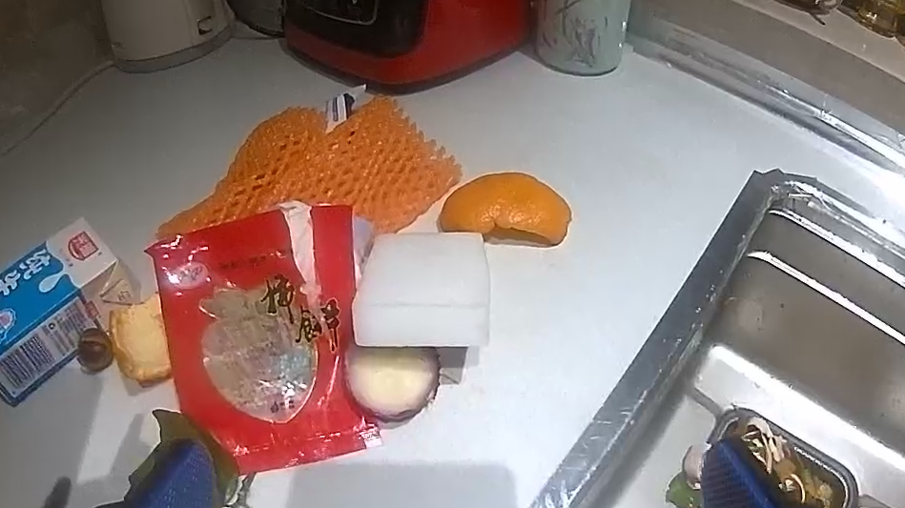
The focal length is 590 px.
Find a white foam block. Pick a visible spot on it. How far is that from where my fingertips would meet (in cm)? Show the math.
Where the fingertips would meet: pixel (460, 440), depth ~ 12.9 cm
White foam block: pixel (422, 290), depth ~ 26.3 cm
Forward = object depth - fingertip depth = 26.3 - 12.9 = 13.4 cm
Right of the fingertips ~ -1.6 cm
Down from the fingertips ~ -3.1 cm
Distance = sqrt(forward**2 + right**2 + down**2) = sqrt(13.4**2 + (-1.6)**2 + (-3.1)**2) = 13.8 cm
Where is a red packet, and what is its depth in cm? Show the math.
Pixel: (254, 294)
Edges: (247, 218), (297, 463)
Apparent size = sqrt((297 - 247)**2 + (463 - 218)**2) = 250 px
Actual size ~ 11.7 cm
Depth = focal length * actual size / apparent size = 590 * 11.7 / 250 = 27.6 cm
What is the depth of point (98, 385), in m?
0.286
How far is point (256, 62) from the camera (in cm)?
54.1
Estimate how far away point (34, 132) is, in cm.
47.6
